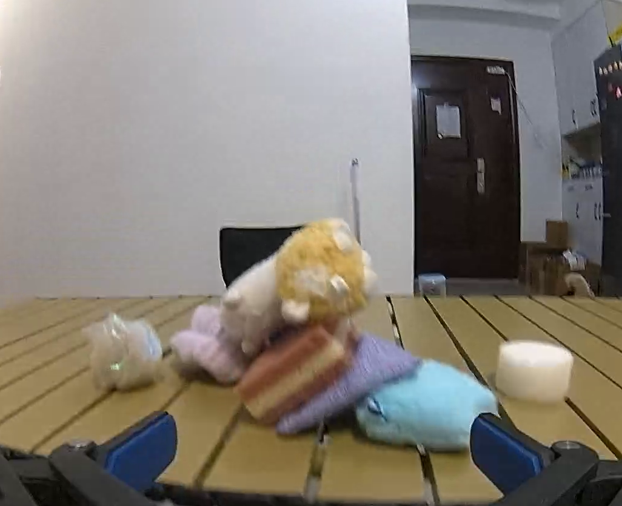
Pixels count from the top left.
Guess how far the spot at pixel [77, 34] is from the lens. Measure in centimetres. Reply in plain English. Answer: Seen from the camera, the spot at pixel [77, 34] lies at a depth of 198.4 cm.
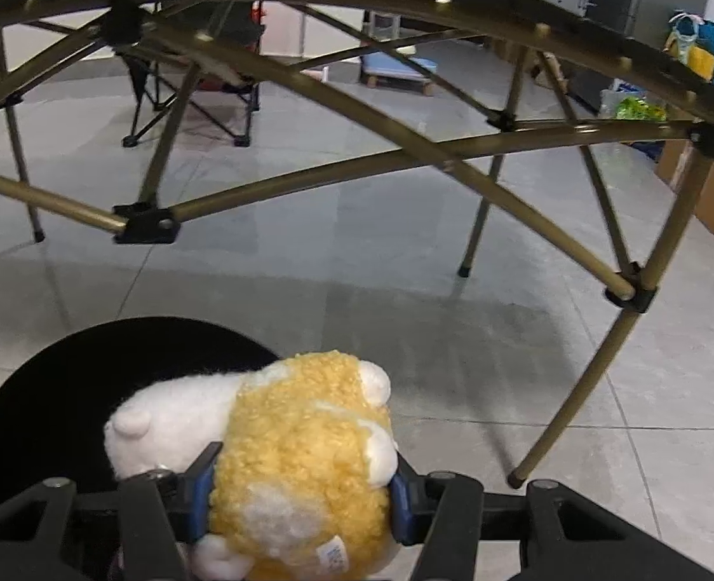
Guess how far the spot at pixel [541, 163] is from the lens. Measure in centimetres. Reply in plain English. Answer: Seen from the camera, the spot at pixel [541, 163] lies at a depth of 146.1 cm.
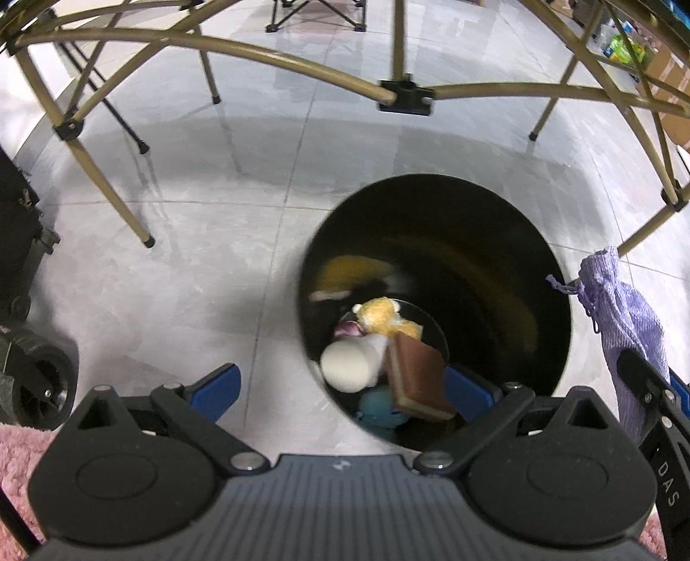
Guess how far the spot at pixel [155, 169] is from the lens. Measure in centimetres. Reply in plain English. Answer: Seen from the camera, the spot at pixel [155, 169] lies at a depth of 59.6 cm.
